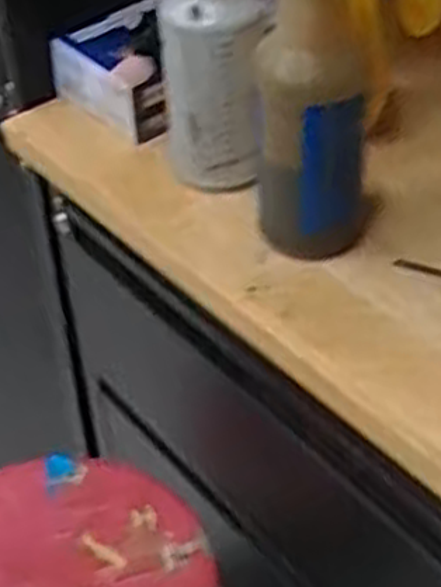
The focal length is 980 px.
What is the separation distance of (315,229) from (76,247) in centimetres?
34.5

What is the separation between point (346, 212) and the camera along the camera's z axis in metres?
0.777

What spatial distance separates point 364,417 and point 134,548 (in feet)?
1.215

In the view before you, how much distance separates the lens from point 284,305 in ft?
2.454

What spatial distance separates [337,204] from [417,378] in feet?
0.525

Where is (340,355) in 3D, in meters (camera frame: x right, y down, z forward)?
(0.086, 0.045, 0.702)

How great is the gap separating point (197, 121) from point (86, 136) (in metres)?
0.158

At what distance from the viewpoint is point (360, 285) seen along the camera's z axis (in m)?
0.746

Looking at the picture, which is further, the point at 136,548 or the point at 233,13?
the point at 136,548

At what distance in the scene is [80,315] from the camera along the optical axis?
3.608 feet

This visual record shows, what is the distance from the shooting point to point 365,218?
79.2 centimetres

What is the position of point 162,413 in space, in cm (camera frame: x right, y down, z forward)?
(-6.7, 13.9, 113.7)

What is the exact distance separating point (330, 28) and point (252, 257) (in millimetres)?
202

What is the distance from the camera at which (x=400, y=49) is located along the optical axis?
0.954 metres

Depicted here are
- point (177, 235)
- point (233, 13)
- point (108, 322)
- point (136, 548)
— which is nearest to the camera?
point (233, 13)

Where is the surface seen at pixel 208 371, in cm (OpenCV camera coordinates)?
(-1.3, 8.6, 108.2)

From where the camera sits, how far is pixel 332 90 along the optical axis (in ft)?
2.236

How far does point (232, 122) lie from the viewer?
0.788 metres

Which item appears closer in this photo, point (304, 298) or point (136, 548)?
point (304, 298)

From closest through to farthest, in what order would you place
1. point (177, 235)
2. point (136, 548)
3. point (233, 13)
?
point (233, 13)
point (177, 235)
point (136, 548)

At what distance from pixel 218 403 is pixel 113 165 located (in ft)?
1.097

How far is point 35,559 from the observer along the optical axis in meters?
0.951

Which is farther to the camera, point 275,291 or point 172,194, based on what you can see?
point 172,194
